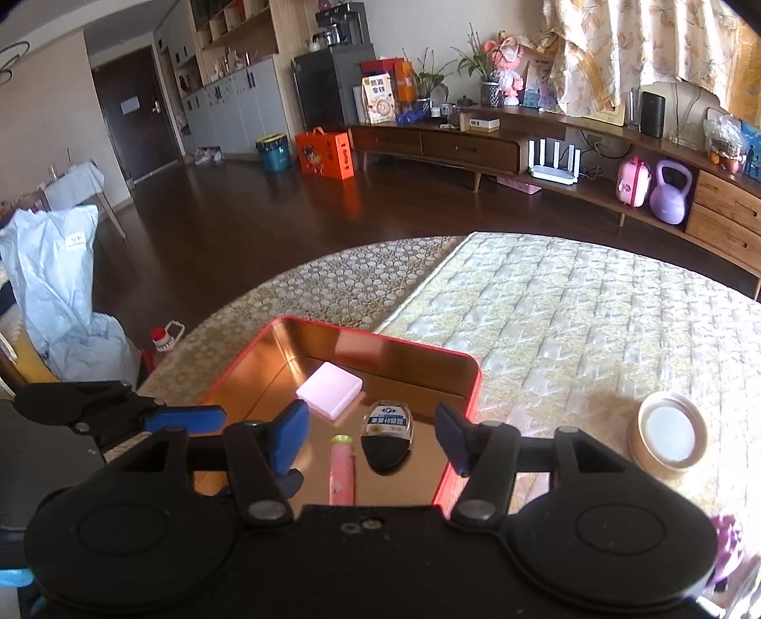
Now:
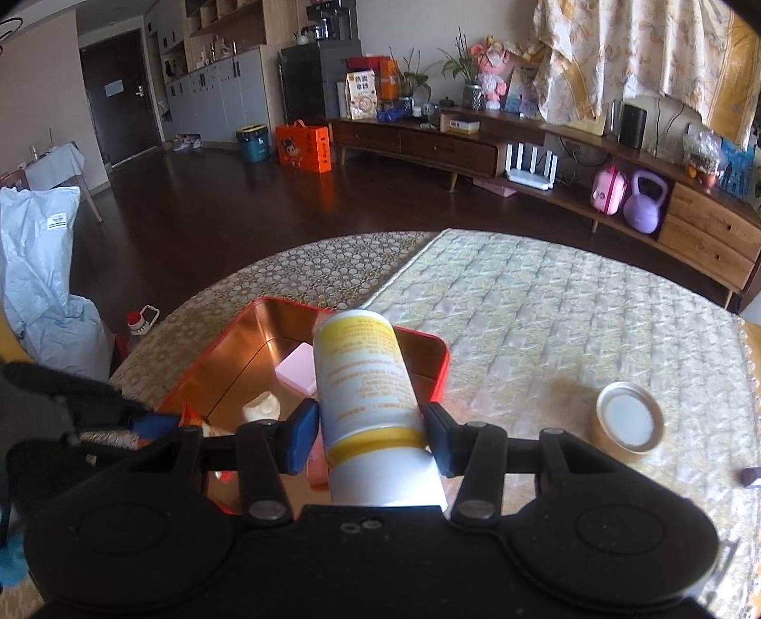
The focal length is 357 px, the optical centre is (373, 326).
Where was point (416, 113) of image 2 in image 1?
[435, 114]
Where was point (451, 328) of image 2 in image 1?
[483, 340]
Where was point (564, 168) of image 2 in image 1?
[588, 161]
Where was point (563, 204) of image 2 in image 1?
[589, 199]
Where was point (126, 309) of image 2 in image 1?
[151, 325]
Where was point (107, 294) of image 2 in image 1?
[133, 311]
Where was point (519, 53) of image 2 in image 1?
[533, 46]
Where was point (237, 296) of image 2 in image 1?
[258, 313]
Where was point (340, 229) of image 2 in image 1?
[365, 236]
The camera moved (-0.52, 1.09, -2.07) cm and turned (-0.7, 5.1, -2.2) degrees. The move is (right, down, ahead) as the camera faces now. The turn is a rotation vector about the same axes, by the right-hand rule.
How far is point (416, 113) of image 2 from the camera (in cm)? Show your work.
Same point in image 1: (435, 114)
Lens distortion: too large to triangulate
Estimated depth ≈ 183.1 cm
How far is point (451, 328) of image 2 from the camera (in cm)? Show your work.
Same point in image 1: (483, 340)
Lens distortion: small
Corrected for the turn = (483, 340) rotated by (0.7, -5.1, 2.2) degrees = (448, 339)
Shift in y = 339 − 328 = 11 px
Pixels from centre = 339 − 326 = 13 px
Depth = (focal length × move down − pixels from centre × move ahead) ÷ shift = (357 × 1.09 − 13 × (-2.07)) ÷ 11 = (389.13 − (-26.91)) ÷ 11 = 416.04 ÷ 11 = 37.8 cm
